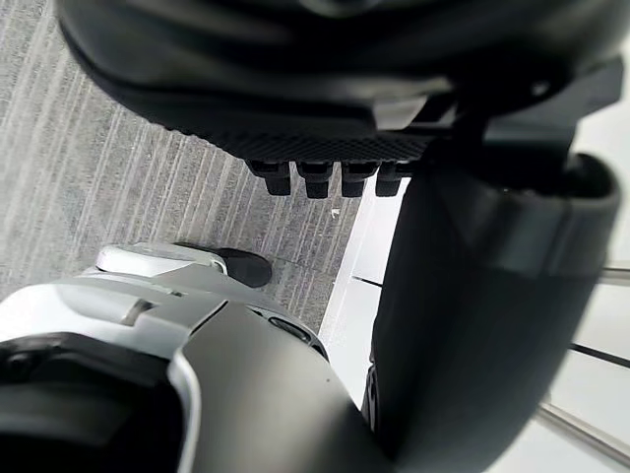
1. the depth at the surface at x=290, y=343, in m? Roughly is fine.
It's about 0.09 m away.
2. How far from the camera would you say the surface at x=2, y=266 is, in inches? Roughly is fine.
Approximately 20 in.
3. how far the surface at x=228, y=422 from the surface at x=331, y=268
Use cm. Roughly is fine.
Somewhere around 57 cm.
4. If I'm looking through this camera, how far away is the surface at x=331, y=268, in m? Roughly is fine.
Somewhere near 0.63 m.
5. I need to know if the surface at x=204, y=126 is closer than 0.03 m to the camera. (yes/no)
No.
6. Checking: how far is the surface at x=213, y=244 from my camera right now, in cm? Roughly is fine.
The depth is 58 cm.
